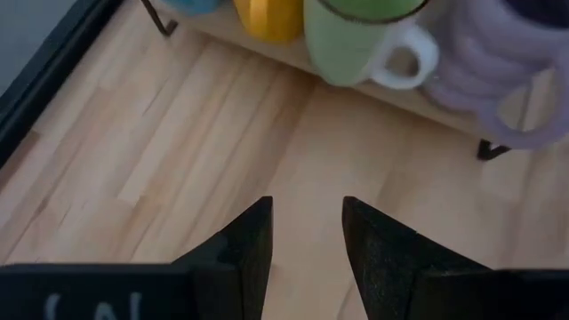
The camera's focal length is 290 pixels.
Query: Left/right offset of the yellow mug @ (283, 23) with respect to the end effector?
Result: 1.4 cm left
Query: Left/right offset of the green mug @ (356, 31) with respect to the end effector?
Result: 3.8 cm right
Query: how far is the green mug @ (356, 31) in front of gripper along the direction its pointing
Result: 12.3 cm
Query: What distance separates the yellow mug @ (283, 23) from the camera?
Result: 26.2 cm
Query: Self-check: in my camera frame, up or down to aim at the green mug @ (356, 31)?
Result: Up
